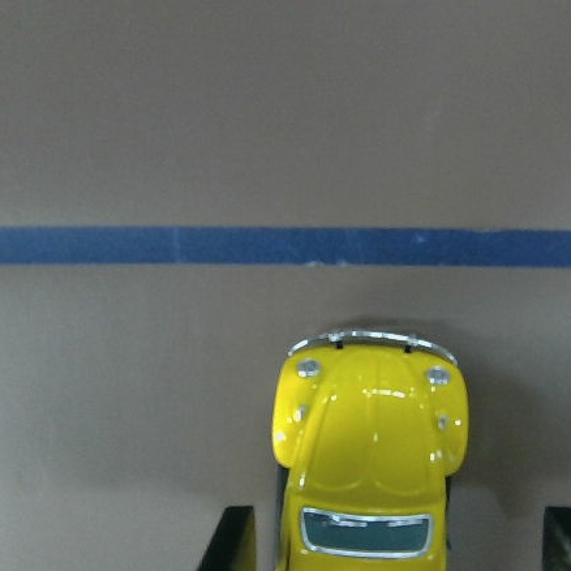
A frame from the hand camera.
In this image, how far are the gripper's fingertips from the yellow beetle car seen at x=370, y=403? Around 1.8 inches to the yellow beetle car seen at x=370, y=403.
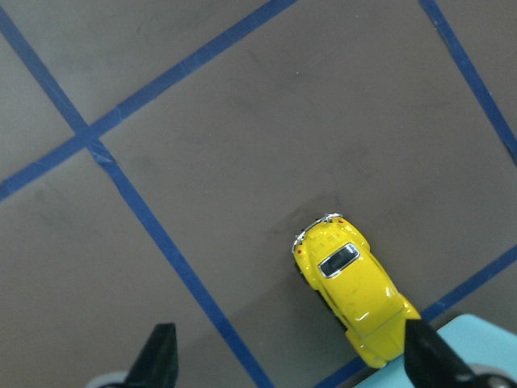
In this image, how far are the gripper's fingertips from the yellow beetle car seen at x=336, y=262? Around 3.3 inches to the yellow beetle car seen at x=336, y=262.
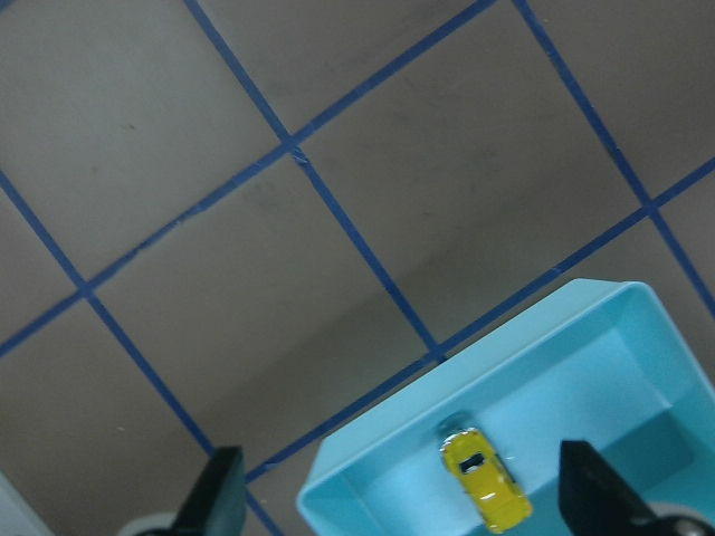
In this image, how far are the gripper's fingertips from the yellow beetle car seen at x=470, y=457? Around 13.6 inches to the yellow beetle car seen at x=470, y=457.
